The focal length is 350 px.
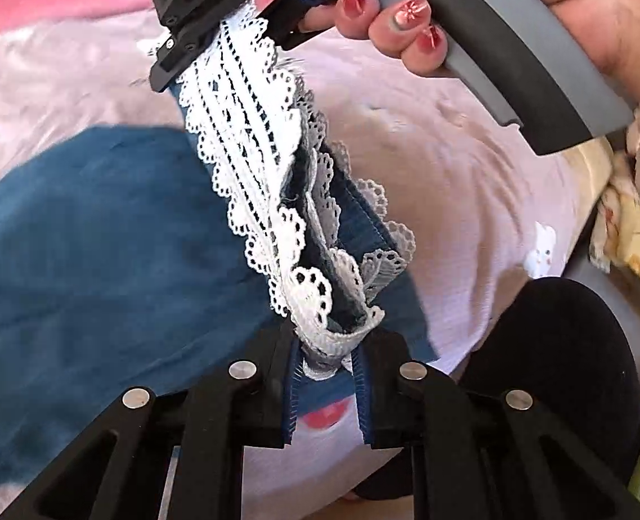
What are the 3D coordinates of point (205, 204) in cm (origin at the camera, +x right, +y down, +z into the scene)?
(-6.7, -3.1, 19.1)

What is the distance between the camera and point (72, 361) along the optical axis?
115 millimetres

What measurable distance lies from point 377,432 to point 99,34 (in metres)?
0.66

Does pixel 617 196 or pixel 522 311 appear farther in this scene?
pixel 617 196

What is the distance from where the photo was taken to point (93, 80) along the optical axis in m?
0.30

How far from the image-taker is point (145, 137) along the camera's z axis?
0.20 metres

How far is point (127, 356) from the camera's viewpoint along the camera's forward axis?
12.6 cm

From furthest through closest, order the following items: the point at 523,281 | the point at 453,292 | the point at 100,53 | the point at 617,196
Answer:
the point at 617,196 > the point at 100,53 > the point at 523,281 > the point at 453,292

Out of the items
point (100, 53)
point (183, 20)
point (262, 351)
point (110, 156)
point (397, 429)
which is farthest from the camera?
point (100, 53)

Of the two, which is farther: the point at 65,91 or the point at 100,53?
the point at 100,53

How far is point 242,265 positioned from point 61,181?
12.2 cm

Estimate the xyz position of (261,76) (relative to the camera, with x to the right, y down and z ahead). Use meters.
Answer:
(-0.024, -0.072, 0.123)

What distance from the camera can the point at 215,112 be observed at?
144 mm

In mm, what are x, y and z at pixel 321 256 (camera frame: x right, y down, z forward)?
(0, -1, 114)

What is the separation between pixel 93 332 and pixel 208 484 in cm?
11.3

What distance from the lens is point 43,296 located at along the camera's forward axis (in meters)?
0.13

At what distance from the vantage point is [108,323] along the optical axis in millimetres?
132

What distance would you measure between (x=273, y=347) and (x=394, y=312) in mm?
107

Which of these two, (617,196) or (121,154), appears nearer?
(121,154)

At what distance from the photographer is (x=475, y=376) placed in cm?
21.4

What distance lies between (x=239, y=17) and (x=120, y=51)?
0.39 metres

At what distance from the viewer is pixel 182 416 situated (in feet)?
0.23

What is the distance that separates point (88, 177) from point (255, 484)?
7.36 inches
